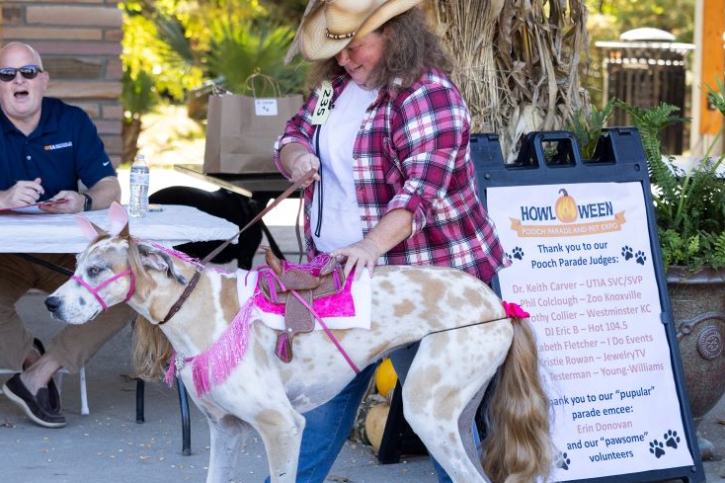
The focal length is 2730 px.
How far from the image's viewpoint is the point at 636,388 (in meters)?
9.86

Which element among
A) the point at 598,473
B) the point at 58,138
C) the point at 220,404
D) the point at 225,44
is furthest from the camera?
the point at 225,44

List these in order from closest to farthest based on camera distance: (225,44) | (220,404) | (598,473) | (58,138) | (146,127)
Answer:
(220,404), (598,473), (58,138), (225,44), (146,127)

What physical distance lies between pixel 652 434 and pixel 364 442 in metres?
1.60

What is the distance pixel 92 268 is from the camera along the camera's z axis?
7.90m

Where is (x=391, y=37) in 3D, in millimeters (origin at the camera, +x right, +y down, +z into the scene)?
(86, -605, 8082)

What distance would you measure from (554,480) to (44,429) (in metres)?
2.72

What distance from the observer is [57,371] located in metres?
11.4

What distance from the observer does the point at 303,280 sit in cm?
785

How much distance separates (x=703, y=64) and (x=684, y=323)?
12.4 m

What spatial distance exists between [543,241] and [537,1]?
51.2 inches

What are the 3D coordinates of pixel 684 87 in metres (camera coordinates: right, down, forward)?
(3.71, -1.77, 31.44)

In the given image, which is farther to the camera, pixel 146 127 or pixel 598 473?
pixel 146 127

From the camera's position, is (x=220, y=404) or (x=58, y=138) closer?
(x=220, y=404)

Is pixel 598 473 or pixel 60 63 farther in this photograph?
pixel 60 63

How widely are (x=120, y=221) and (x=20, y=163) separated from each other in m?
3.49

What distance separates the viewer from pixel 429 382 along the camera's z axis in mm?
7972

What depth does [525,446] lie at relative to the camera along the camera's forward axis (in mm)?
8208

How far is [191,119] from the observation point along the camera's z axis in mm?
35532

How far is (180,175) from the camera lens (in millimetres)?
25878

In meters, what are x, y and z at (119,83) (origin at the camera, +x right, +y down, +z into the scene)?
(-1.49, -0.97, 16.74)

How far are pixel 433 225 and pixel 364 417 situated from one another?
117 inches

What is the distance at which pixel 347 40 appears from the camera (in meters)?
8.05
